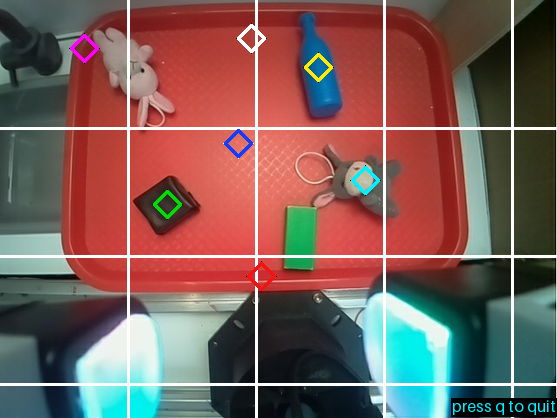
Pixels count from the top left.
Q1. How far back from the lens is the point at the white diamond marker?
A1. The z-distance from the camera to the point at the white diamond marker is 30.4 centimeters.

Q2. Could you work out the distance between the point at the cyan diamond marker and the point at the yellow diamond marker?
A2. Measured point to point, the point at the cyan diamond marker and the point at the yellow diamond marker are 12.1 centimeters apart.

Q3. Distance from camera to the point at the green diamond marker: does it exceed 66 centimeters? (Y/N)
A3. N.

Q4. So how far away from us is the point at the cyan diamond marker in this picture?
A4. The depth at the point at the cyan diamond marker is 26.3 centimeters.

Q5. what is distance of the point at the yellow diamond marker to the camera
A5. The depth of the point at the yellow diamond marker is 27.7 centimeters.

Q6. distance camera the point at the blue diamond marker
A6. From where the picture was taken, the point at the blue diamond marker is about 29.5 centimeters away.

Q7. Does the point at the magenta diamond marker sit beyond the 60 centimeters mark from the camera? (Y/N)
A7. N.

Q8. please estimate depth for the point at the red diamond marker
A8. The depth of the point at the red diamond marker is 27.8 centimeters.

